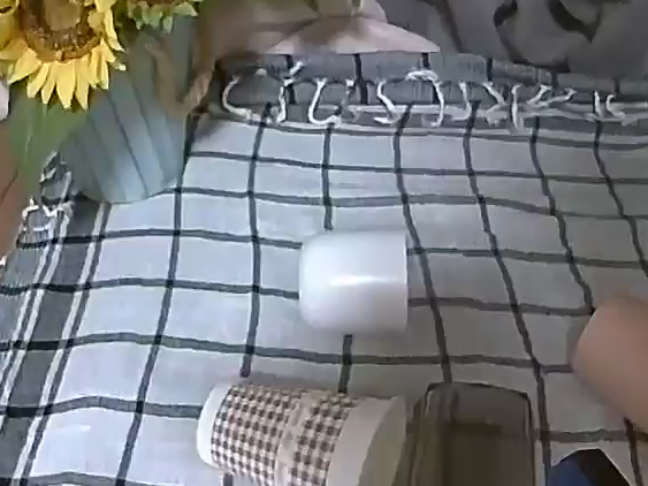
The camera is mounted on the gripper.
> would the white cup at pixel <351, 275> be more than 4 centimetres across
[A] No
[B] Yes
B
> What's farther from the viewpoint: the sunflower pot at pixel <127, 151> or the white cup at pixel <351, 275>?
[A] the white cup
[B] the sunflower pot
B
